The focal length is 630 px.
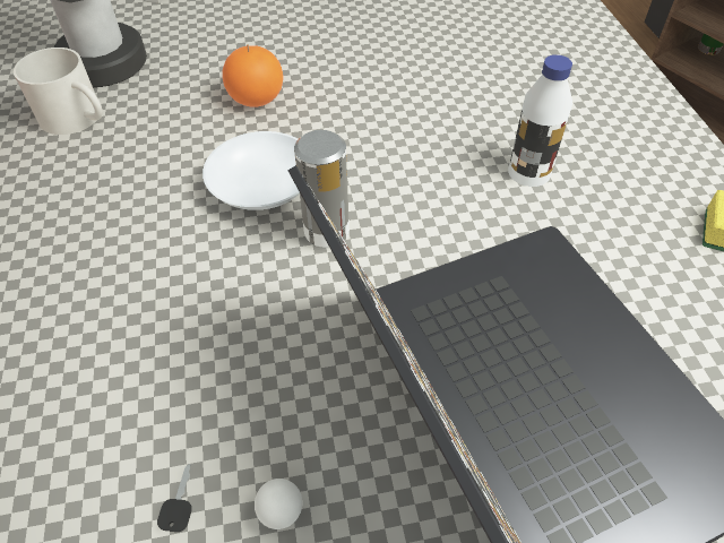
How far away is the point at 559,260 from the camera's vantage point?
0.695 m

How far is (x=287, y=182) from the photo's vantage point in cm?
79.0

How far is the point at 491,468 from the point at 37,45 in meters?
0.940

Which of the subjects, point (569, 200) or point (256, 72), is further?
point (256, 72)

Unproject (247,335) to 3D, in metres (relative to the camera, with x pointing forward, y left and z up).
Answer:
(0.652, 0.119, -0.066)

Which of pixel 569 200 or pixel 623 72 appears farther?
pixel 623 72

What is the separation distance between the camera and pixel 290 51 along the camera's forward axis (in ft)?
3.224

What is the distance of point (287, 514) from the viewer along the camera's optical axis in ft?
1.661

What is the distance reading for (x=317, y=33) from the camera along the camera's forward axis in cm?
101.5

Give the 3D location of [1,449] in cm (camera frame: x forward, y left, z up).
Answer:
(57.6, 33.1, -16.4)

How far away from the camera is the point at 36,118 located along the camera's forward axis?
0.853 m

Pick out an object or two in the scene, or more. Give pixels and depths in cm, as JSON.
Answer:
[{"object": "can", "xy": [325, 180], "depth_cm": 64.1}, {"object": "bottle", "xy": [542, 123], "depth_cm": 71.3}, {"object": "laptop", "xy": [546, 395], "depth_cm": 59.1}, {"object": "mug", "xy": [61, 96], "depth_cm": 81.8}]

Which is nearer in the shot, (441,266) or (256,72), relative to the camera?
(441,266)

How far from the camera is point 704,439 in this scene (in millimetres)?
563

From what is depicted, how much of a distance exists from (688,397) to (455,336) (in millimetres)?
223

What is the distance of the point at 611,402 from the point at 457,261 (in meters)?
0.214

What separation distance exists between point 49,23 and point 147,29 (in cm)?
17.1

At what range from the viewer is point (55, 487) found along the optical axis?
0.554 metres
